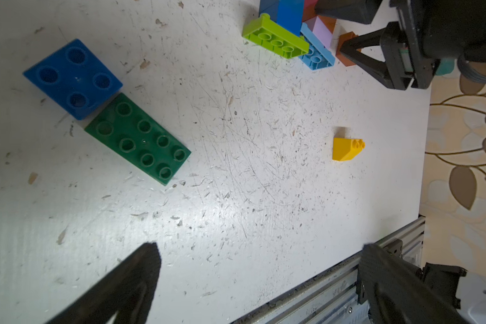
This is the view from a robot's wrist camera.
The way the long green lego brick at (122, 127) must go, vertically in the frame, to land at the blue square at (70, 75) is up.
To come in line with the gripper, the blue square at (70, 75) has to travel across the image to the right.
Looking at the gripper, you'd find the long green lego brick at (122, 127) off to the left in this shot.
